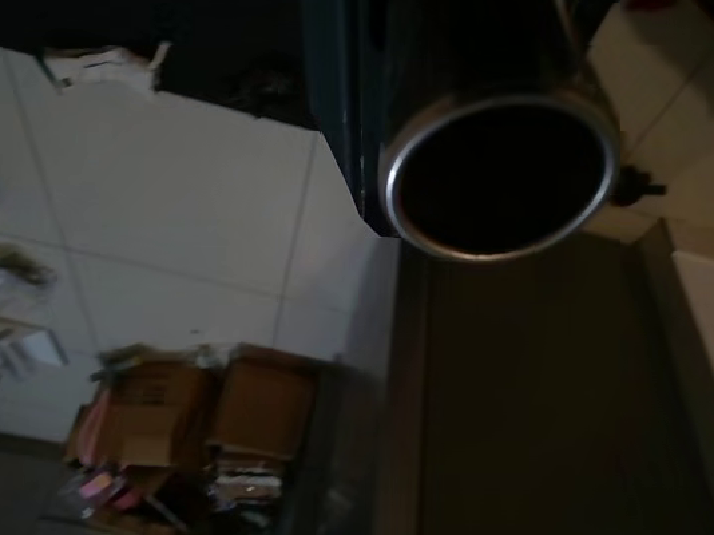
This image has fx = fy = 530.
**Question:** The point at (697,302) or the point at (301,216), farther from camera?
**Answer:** point at (301,216)

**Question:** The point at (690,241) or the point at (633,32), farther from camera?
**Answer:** point at (690,241)

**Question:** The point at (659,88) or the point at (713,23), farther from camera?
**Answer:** point at (659,88)

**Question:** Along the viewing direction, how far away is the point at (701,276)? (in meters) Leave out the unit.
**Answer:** 0.924

